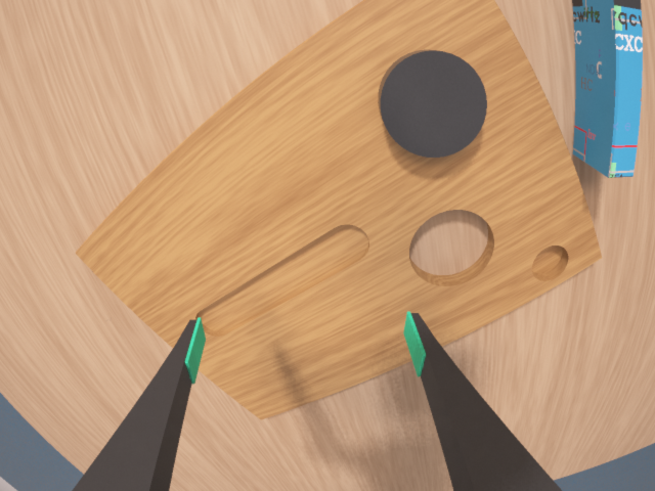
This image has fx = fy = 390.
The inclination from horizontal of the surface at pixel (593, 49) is 90 deg.
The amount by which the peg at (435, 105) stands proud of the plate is 1.0 cm.
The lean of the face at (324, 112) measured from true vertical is 90 deg.
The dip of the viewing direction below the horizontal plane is 60 deg.
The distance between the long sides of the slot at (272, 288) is 1.8 cm.
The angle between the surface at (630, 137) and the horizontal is 0 deg.
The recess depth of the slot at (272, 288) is 0.4 cm.
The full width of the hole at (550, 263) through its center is 1.9 cm.
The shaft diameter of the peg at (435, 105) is 3.6 cm.
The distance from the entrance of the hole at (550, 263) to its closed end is 0.7 cm.
